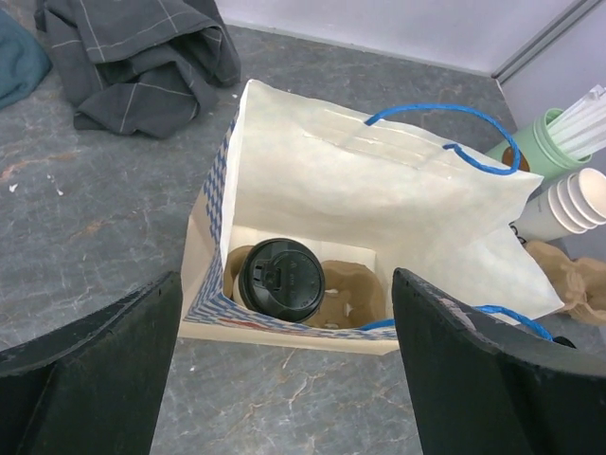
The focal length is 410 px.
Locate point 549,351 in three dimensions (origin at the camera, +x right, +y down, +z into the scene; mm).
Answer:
(46, 23, 77)

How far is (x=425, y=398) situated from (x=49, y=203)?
0.482m

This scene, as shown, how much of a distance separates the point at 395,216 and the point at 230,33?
43.2cm

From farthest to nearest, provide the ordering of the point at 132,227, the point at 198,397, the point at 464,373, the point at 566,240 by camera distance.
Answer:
1. the point at 566,240
2. the point at 132,227
3. the point at 198,397
4. the point at 464,373

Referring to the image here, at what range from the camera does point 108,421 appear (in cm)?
8.7

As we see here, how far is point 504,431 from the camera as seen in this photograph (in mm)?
72

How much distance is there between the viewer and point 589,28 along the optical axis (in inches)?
32.06

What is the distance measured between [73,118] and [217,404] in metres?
0.381

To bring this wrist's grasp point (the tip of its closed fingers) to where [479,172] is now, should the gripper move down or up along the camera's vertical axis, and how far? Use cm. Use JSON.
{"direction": "up", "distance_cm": 6.7}

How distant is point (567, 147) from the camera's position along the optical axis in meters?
0.683

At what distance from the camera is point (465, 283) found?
39.3 cm

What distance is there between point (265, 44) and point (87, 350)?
2.305ft

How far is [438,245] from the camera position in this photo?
1.420 feet

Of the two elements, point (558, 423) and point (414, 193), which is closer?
point (558, 423)

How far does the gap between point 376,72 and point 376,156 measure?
0.477 metres

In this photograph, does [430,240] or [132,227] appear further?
[132,227]

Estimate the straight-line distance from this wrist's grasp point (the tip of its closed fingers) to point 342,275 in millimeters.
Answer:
392

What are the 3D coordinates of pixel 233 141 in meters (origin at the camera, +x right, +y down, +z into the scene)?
(-0.046, -0.056, 0.267)

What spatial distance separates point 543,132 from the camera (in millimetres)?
655

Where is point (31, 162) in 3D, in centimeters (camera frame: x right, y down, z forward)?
(-32.0, -7.6, 46.9)

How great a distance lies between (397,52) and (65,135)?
65.1 cm

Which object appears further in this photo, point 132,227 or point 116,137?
point 116,137

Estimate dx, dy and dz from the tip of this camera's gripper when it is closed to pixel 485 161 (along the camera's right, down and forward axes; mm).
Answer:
(157, -73, 192)

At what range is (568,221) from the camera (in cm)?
63.7

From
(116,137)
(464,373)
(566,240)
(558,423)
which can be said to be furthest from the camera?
(566,240)

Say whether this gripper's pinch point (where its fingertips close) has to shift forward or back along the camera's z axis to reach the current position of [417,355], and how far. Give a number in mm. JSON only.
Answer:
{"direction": "back", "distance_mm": 30}

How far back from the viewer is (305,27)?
74.1 centimetres
